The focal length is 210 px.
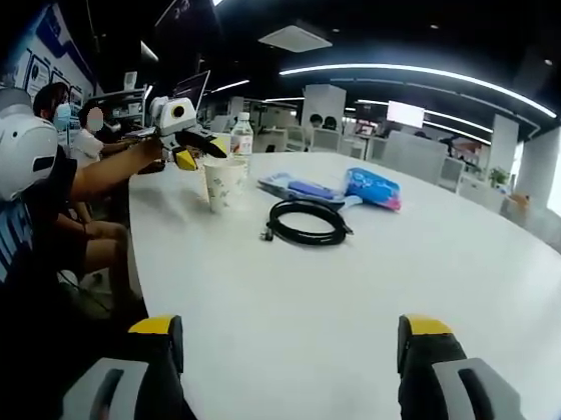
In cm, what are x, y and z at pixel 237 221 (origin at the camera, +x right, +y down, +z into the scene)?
(-6.7, 1.8, 33.2)

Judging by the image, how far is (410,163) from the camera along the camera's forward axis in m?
1.258

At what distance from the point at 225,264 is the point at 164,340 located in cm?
16.2

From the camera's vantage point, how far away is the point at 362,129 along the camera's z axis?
11.889ft

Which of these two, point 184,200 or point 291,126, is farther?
point 291,126

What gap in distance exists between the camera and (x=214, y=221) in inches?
12.82

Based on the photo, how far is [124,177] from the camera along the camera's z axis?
361mm

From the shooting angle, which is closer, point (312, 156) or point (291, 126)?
point (312, 156)

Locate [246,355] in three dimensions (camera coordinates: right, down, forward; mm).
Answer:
(-26, 108, 130)

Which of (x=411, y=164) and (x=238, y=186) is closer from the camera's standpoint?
(x=238, y=186)

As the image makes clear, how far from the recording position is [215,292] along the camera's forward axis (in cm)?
18.9

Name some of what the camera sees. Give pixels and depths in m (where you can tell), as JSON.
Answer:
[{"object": "table", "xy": [347, 311], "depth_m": 0.178}, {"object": "bag", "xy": [372, 188], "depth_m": 0.434}, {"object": "clear plastic bottle", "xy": [241, 136]}, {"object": "cable", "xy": [307, 221]}, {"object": "packet", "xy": [302, 189], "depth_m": 0.453}]

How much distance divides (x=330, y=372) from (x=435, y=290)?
180 mm

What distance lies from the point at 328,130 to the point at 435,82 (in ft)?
10.115

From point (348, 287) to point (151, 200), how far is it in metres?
0.398

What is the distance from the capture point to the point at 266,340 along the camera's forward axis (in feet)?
0.477

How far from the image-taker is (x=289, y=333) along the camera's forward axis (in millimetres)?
153

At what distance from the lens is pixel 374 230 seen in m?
0.341
